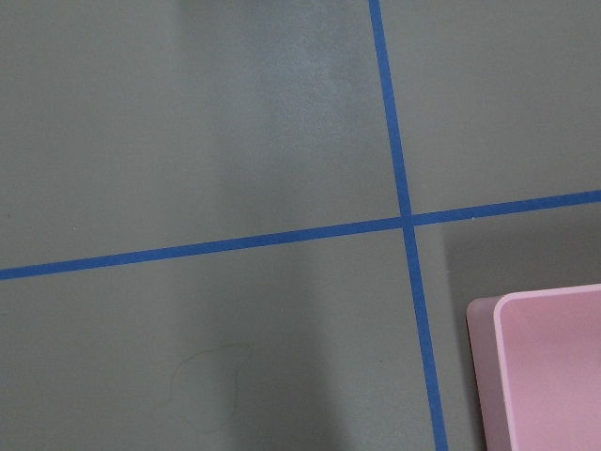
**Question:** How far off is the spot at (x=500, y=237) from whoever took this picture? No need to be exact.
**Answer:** 38 centimetres

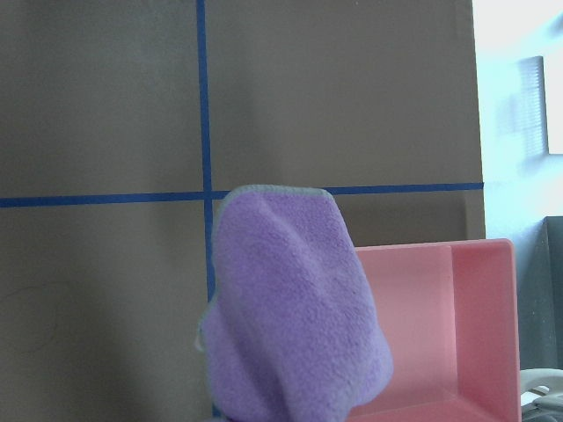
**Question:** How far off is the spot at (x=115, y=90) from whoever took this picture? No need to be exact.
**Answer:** 47 centimetres

